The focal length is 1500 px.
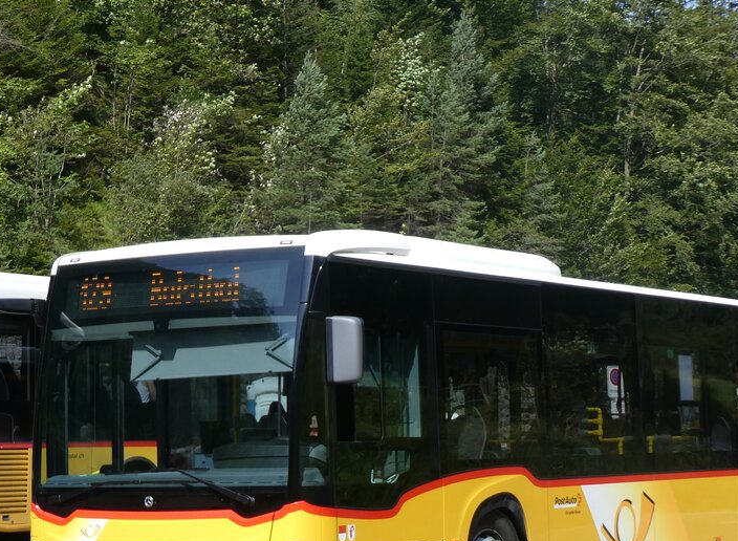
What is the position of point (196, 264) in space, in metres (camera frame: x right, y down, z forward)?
(-1.23, -0.04, 10.69)

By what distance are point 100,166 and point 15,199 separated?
33.7 ft

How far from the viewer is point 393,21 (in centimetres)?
7312

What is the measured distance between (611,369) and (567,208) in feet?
160

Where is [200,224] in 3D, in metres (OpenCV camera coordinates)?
(-4.81, -1.30, 42.92)

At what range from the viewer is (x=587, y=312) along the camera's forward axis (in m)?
13.5

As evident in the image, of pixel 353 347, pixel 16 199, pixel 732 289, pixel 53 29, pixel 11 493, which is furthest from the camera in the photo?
pixel 732 289

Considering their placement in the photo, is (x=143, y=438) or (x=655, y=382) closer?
(x=143, y=438)

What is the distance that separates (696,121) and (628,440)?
51733 mm

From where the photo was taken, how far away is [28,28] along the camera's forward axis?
1992 inches

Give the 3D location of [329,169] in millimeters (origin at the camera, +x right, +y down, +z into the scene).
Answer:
(-1377, -3543, 52615)

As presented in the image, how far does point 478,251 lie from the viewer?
40.0ft

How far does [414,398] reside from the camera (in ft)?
36.4

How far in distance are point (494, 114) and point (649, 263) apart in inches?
349

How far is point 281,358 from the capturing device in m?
10.2

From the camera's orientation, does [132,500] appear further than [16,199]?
No

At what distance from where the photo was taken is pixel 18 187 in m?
40.8

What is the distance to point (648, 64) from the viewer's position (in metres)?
69.2

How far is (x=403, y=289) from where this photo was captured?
11203 mm

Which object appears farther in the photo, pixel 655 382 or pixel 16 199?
pixel 16 199

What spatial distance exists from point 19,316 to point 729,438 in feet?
26.1

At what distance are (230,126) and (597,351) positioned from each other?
4324 centimetres

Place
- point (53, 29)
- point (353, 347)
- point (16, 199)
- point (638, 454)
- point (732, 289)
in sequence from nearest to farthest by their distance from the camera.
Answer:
1. point (353, 347)
2. point (638, 454)
3. point (16, 199)
4. point (53, 29)
5. point (732, 289)
